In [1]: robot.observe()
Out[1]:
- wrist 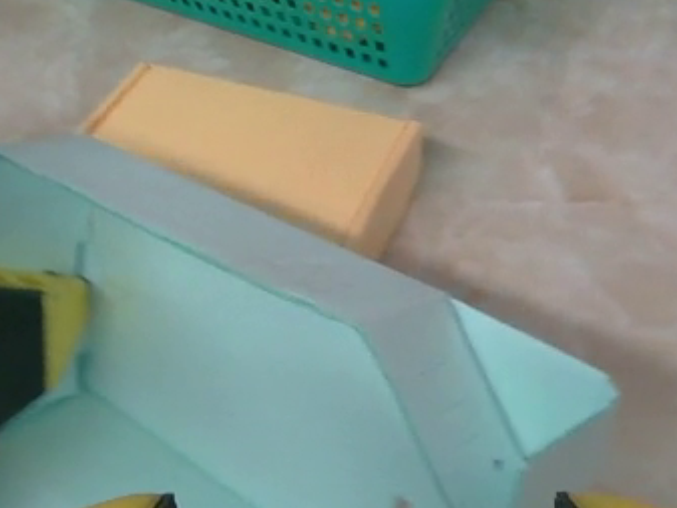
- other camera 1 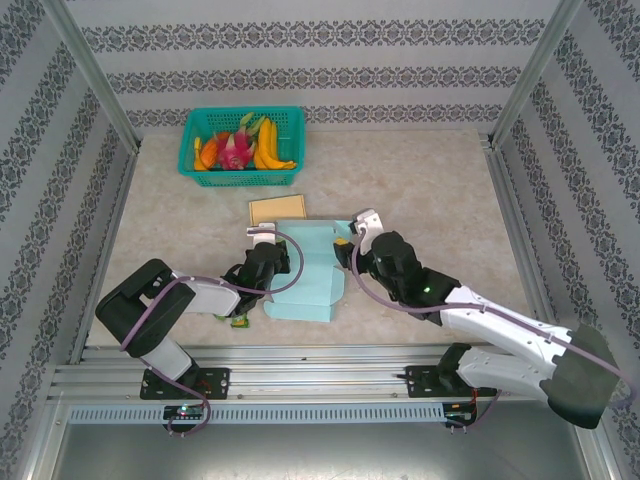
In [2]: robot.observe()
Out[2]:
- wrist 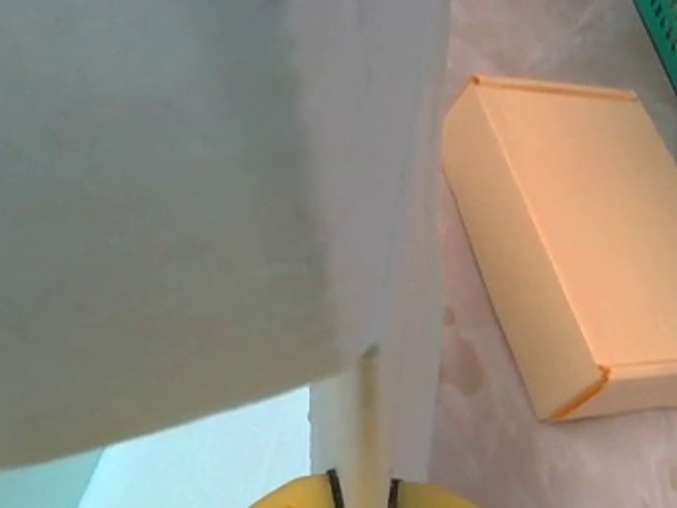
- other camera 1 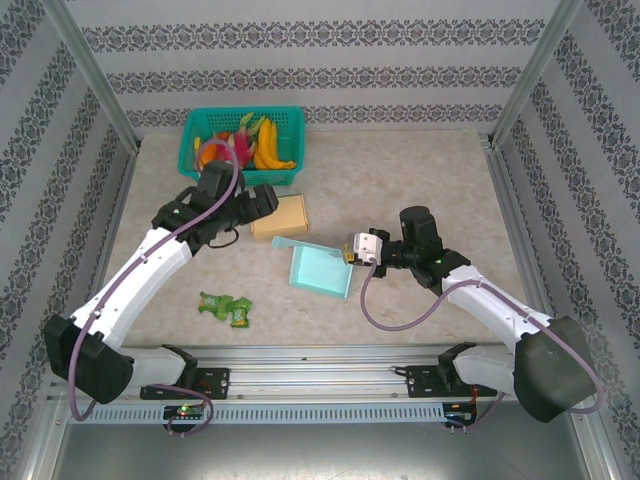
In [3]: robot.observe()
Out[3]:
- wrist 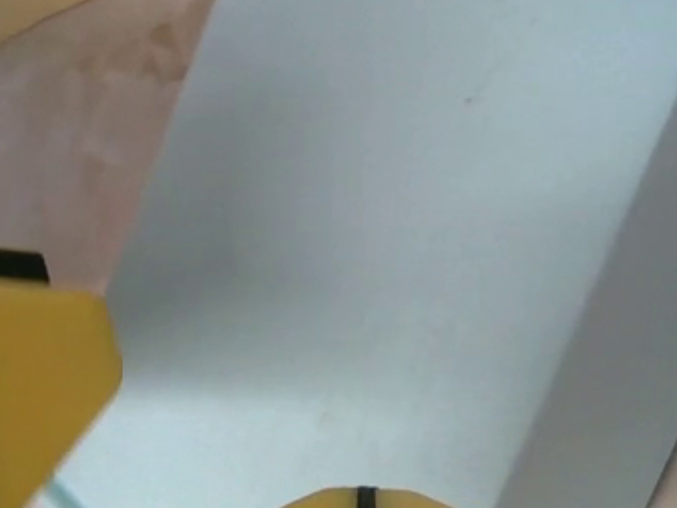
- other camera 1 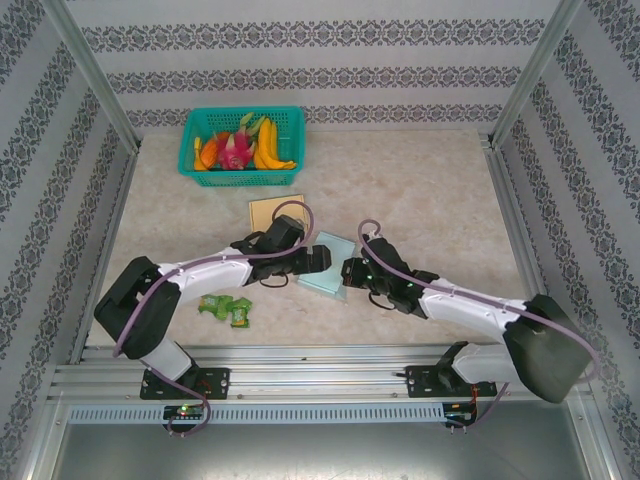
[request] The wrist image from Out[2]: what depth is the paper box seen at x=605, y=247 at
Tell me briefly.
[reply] About 320 mm from the camera.
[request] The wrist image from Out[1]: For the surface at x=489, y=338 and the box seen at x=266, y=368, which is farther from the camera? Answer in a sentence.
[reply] The farther one is the box seen at x=266, y=368.
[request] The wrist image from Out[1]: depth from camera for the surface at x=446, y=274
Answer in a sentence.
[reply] I'd estimate 363 mm.
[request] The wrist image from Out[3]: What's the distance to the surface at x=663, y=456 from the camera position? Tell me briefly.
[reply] Maybe 140 mm.
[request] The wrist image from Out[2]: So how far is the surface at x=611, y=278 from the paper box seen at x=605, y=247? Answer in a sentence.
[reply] The distance is about 15 mm.
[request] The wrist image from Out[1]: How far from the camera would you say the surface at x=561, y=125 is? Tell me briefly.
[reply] About 422 mm from the camera.
